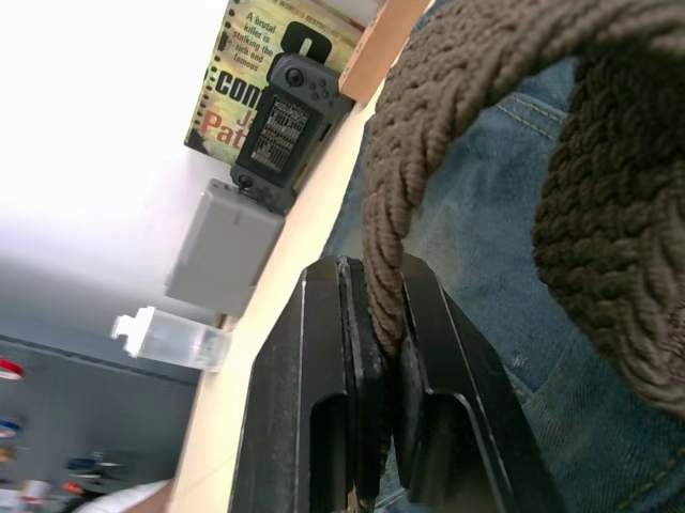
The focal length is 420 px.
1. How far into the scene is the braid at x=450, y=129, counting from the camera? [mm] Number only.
57
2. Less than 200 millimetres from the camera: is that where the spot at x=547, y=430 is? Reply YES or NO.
YES
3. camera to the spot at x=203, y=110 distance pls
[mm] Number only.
590
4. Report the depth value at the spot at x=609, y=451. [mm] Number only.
101
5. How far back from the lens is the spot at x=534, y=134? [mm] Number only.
189
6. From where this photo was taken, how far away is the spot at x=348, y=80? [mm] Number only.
465
